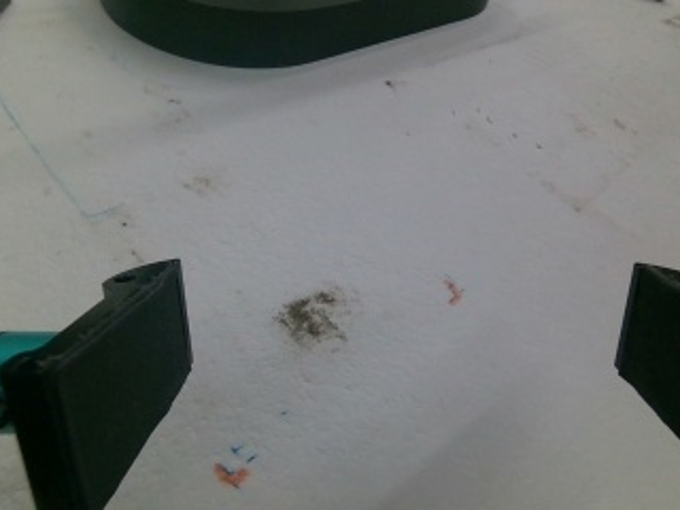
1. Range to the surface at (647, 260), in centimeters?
20.6
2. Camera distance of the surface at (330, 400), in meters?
0.143
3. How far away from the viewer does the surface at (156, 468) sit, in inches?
4.9
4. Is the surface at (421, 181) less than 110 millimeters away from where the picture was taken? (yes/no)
no
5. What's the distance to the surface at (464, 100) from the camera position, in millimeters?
262
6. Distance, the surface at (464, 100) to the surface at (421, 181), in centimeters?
8.1
